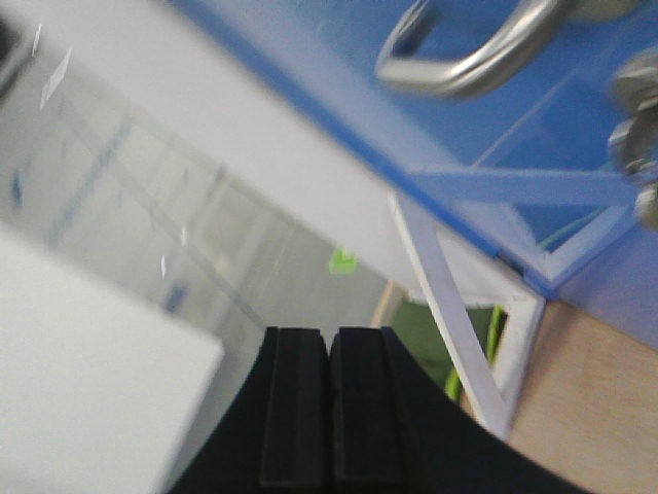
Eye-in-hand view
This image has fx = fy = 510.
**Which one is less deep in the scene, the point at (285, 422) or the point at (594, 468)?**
Of the point at (594, 468) and the point at (285, 422), the one nearer the lens is the point at (285, 422).

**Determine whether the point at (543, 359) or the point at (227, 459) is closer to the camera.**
Between the point at (543, 359) and the point at (227, 459), the one closer to the camera is the point at (227, 459).

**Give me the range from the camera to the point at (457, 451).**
The range from the camera to the point at (457, 451) is 6.8 cm.

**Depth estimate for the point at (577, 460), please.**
The point at (577, 460) lies at roughly 104.0 cm from the camera.

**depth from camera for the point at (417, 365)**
The point at (417, 365) has a depth from the camera of 9.6 cm.

